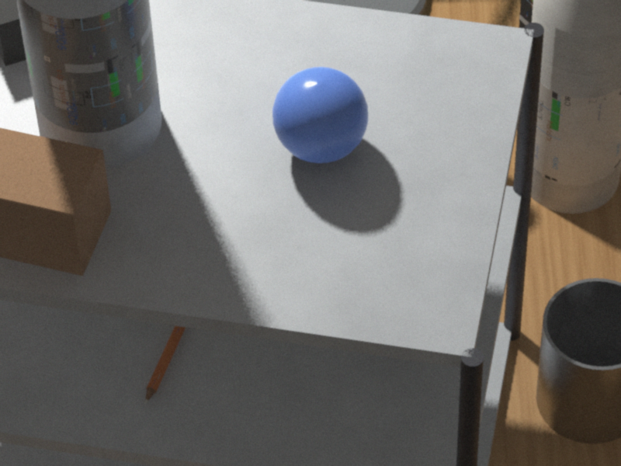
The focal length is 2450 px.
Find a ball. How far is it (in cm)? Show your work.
Pixel: (320, 115)
Edge pixels: (272, 114), (367, 114)
Span in pixels = 367 - 272 = 95 px
Actual span: about 6.5 cm
Depth = focal length * actual span / span in pixels = 2450 * 6.5 / 95 = 167.6 cm
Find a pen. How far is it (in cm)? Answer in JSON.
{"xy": [164, 362], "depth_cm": 182.9}
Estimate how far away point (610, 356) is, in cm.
206.6
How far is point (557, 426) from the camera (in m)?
2.02
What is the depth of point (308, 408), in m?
1.81
